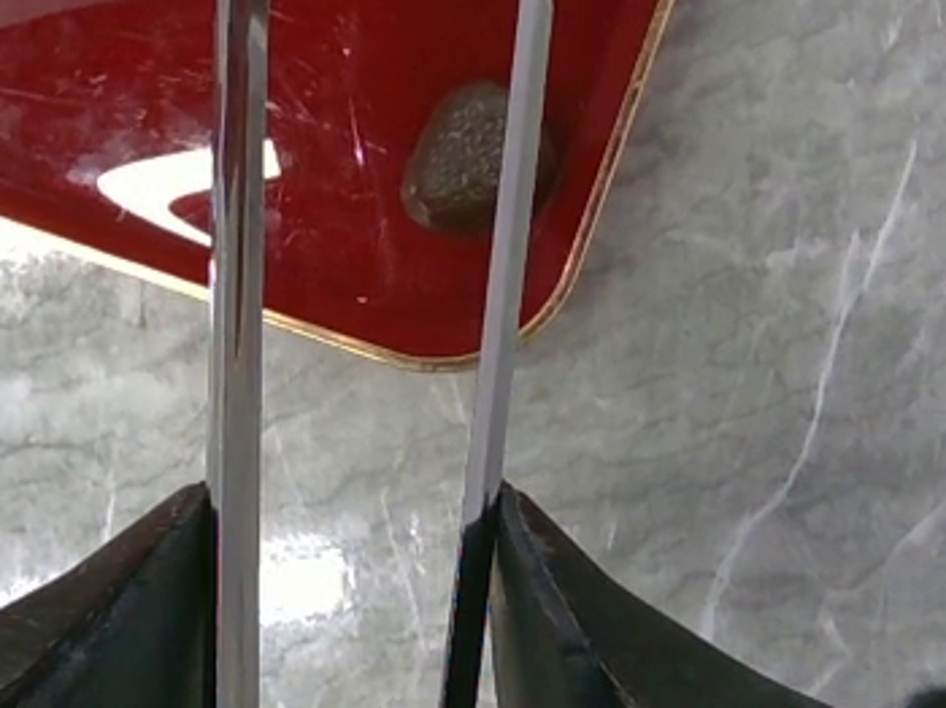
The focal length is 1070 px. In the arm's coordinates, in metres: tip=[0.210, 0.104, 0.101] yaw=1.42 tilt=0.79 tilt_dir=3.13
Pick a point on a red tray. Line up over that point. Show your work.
Red tray: pixel (22, 44)
Going straight down, the gripper lands at: (428, 425)
Offset right in the image ~ -0.093 m
Offset up in the image ~ 0.087 m
Image right, in the arm's axes = (cos(yaw), sin(yaw)) = (cos(1.42), sin(1.42)) = (0.150, 0.989)
Image up, in the arm's axes = (-sin(yaw), cos(yaw)) = (-0.989, 0.150)
Move = offset right * image right + offset up * image up = -0.093 * (0.150, 0.989) + 0.087 * (-0.989, 0.150) = (-0.100, -0.079) m
Target = tip + move = (0.210, 0.104) + (-0.100, -0.079) = (0.110, 0.025) m
Distance to move = sqrt((-0.100)**2 + (-0.079)**2) = 0.127 m
Lined up already (within 0.02 m)? 0.127 >= 0.02, so no
